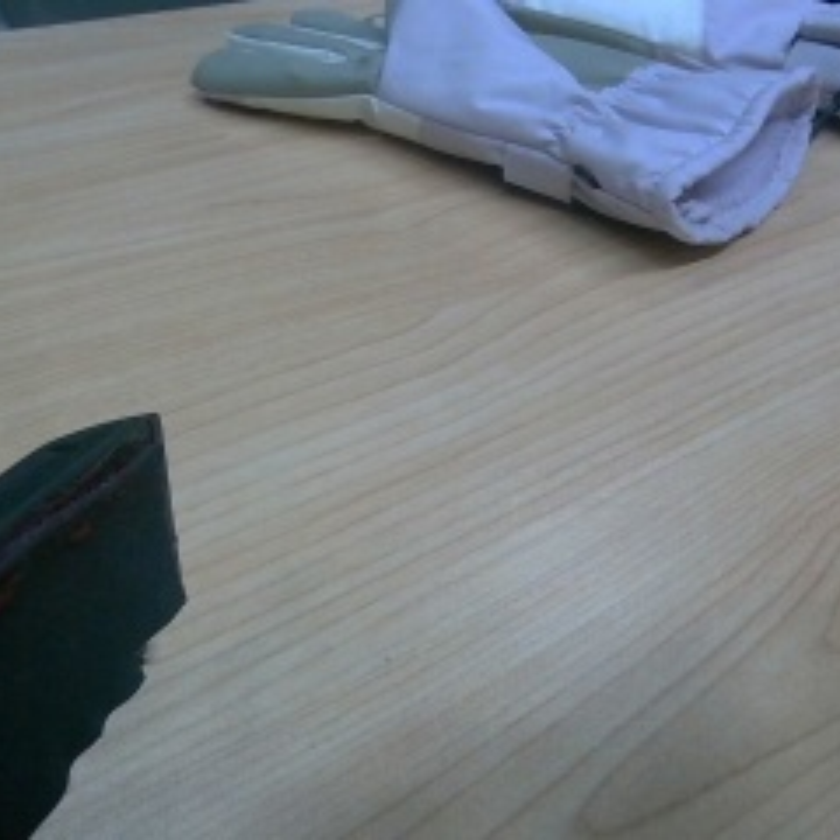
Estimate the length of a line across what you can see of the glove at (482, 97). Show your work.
Physical size ≈ 23.6 cm
Edges: (229, 41), (800, 168)
Size in the image = √((800 - 229)² + (168 - 41)²) = 585 px
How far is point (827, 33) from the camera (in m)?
0.311
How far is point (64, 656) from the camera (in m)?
0.069
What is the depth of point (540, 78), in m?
0.262
